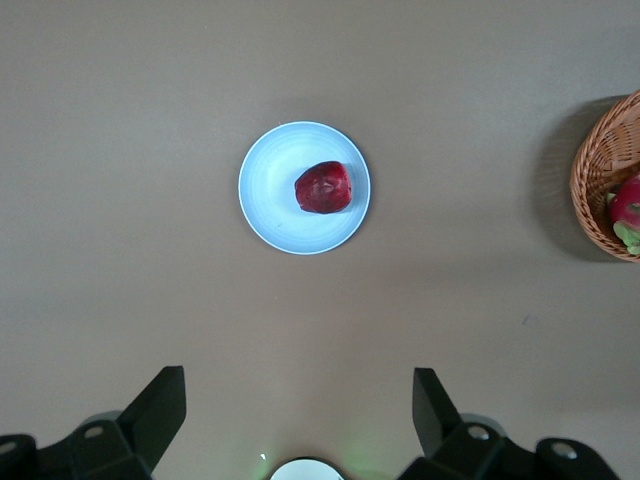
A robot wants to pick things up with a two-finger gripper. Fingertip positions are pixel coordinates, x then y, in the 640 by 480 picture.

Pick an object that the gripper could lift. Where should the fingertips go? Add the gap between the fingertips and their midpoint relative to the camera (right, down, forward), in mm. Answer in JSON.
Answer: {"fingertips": [[298, 171], [349, 207]], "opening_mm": 90, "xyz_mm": [1, -80, 565]}

